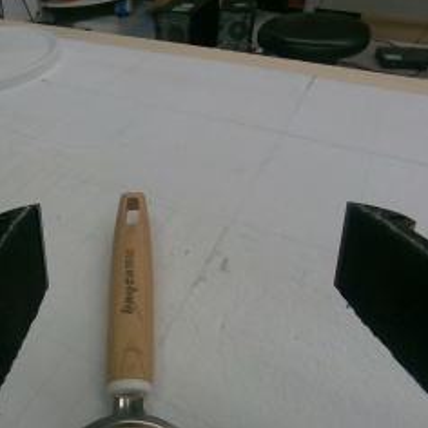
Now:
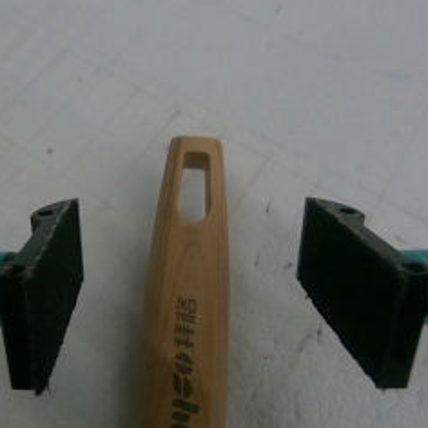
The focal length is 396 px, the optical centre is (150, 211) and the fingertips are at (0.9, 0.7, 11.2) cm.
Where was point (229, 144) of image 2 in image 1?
[154, 205]
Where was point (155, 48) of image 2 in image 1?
[113, 169]
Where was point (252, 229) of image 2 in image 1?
[168, 239]
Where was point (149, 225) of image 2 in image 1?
[112, 245]
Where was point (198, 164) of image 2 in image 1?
[134, 206]
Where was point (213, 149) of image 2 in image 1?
[140, 196]
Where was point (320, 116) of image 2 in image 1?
[200, 190]
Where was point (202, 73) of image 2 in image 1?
[138, 177]
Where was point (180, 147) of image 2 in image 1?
[124, 197]
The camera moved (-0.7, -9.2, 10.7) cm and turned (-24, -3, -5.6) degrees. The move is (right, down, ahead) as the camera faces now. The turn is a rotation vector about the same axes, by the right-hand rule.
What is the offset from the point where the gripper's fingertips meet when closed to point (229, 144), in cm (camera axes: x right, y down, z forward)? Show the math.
In image 1: (154, 205)
Lens distortion: small
Without the rotation = (154, 205) rotated by (24, 3, 5.6) degrees = (186, 29)
Disparity in y = 29 − 144 = -115 px
Pixels from centre = 29 − 211 = -182 px
Depth = (focal length × move down − pixels from centre × move ahead) / disparity = (396 × (-9.2) − (-182) × 10.7) / (-115) = (-3643.2 − (-1947.4)) / (-115) = -1695.8 / (-115) = 14.7 cm
Right of the camera = (x − centre x) × depth / focal length = (229 − 150) × 14.7 / 396 = 2.9 cm
Down from the camera = (y − centre y) × depth / focal length = (144 − 211) × 14.7 / 396 = -2.5 cm
From the fingertips = (right, down, depth) − fingertips = (2.9, -2.5, 14.7) − (0.9, 0.7, 11.2) = (2.0, -3.2, 3.5) cm
Between the fingers? no
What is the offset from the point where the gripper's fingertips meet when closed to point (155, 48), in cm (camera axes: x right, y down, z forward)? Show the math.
In image 1: (113, 169)
Lens distortion: small
Without the rotation = (113, 169) rotated by (24, 3, 5.6) degrees = (144, -20)
Disparity in y = -20 − 48 = -68 px
Pixels from centre = -20 − 211 = -231 px
Depth = (focal length × move down − pixels from centre × move ahead) / disparity = (396 × (-9.2) − (-231) × 10.7) / (-68) = (-3643.2 − (-2471.7)) / (-68) = -1171.5 / (-68) = 17.2 cm
Right of the camera = (x − centre x) × depth / focal length = (155 − 150) × 17.2 / 396 = 0.2 cm
Down from the camera = (y − centre y) × depth / focal length = (48 − 211) × 17.2 / 396 = -7.1 cm
From the fingertips = (right, down, depth) − fingertips = (0.2, -7.1, 17.2) − (0.9, 0.7, 11.2) = (-0.7, -7.8, 6.0) cm
Between the fingers? no
